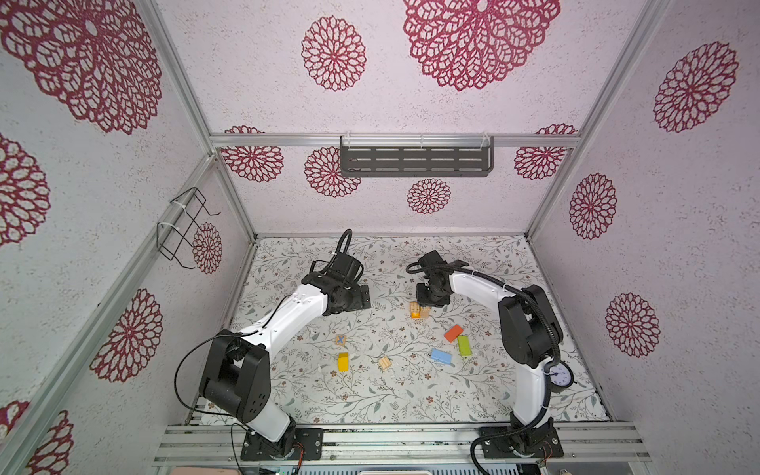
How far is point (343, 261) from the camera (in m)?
0.70
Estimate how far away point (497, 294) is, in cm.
58.3
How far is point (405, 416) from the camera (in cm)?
80.1
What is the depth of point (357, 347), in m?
0.93
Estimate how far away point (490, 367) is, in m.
0.89
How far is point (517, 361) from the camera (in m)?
0.57
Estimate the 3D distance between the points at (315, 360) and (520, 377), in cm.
57.4
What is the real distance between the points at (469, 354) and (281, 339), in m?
0.62
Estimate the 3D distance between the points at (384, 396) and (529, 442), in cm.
36.8
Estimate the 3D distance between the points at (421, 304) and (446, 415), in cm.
31.0
